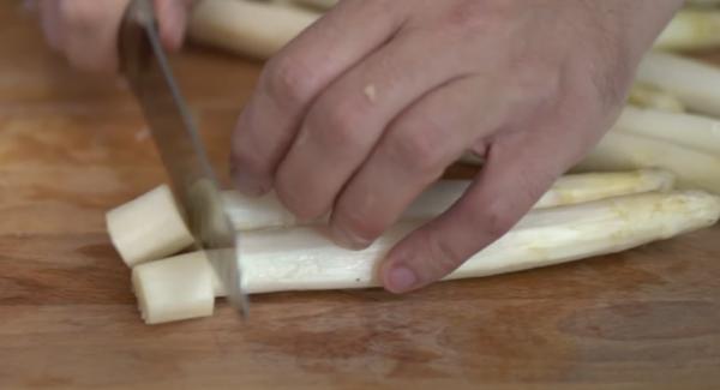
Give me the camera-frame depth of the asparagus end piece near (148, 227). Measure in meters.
0.511 meters, roughly.
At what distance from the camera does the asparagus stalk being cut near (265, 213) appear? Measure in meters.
Roughly 0.520 meters from the viewpoint.
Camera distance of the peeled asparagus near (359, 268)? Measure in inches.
I'd estimate 19.9 inches.
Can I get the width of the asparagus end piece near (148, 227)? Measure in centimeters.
Close to 2.2 centimeters.
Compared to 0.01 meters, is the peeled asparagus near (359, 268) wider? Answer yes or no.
yes
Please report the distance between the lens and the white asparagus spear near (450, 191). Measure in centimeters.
Looks like 52.6 centimeters.
